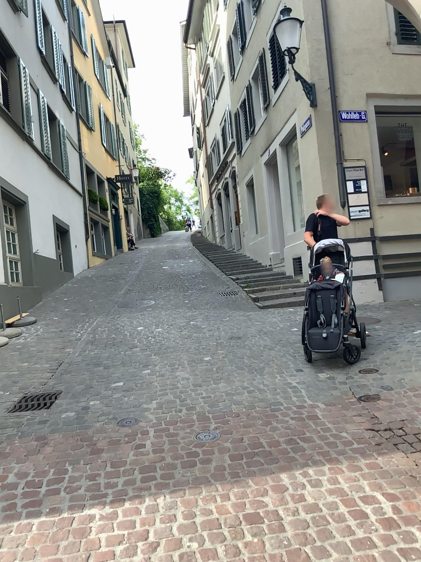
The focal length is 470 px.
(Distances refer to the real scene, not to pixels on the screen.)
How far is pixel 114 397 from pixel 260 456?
1.72m

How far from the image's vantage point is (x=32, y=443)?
3.31 m

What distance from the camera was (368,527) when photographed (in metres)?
2.21

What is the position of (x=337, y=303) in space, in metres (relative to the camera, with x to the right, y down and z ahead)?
(1.36, 0.30, 4.95)

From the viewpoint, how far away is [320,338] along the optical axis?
4723 millimetres

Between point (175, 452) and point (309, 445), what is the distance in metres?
0.88

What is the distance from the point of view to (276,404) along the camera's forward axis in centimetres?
384

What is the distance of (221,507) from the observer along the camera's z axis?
245cm

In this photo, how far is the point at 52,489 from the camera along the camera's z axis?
2709mm

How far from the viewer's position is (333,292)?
16.1 ft

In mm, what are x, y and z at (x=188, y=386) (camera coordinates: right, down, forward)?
(-194, 1029, 4320)

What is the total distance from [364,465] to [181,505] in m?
1.11

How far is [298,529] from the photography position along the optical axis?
2234 mm

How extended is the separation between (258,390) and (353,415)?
87 centimetres

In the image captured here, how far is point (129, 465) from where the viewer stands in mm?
2945

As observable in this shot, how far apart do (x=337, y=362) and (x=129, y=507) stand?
9.21ft

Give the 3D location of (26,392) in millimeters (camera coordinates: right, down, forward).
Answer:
(-1787, 1151, 4559)
